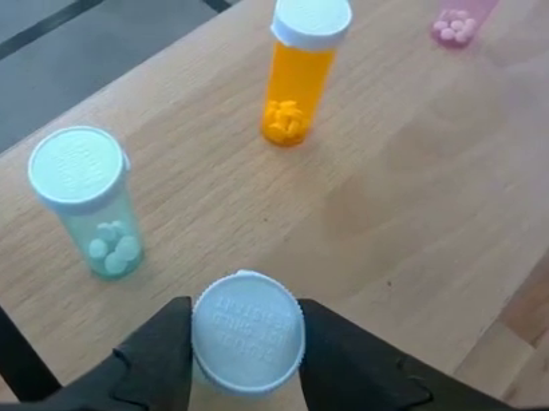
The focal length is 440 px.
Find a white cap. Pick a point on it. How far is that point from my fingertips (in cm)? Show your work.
Where the fingertips would meet: pixel (252, 320), depth ≈ 11.0 cm
White cap: pixel (247, 334), depth ≈ 9.7 cm
Ahead = object depth − fingertip depth = 9.7 − 11.0 = -1.3 cm
Right of the fingertips ≈ -0.2 cm
Down from the fingertips ≈ 0.1 cm
Straight-line distance = √(ahead² + right² + down²) = √((-1.3)² + (-0.2)² + 0.1²) = 1.3 cm
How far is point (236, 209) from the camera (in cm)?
18.4
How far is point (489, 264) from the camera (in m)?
0.175
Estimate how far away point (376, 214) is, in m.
0.184
